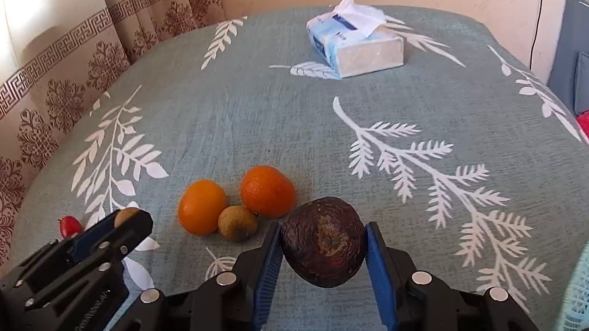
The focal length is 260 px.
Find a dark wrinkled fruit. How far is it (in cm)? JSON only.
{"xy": [323, 242], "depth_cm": 10.6}
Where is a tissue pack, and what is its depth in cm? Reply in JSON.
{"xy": [356, 43], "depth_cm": 27.5}
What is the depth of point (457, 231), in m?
0.164
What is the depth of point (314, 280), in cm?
10.8
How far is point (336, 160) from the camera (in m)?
0.220
